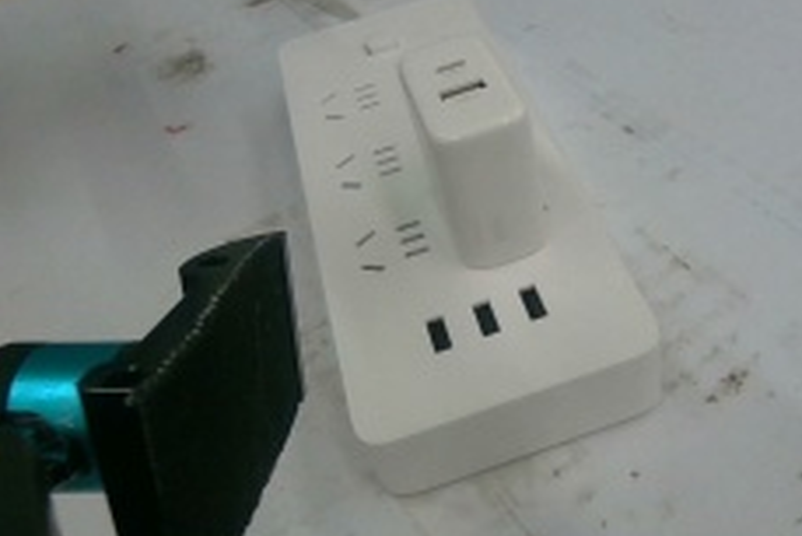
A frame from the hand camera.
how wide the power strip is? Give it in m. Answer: 0.085
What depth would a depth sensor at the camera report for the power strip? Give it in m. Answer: 0.211
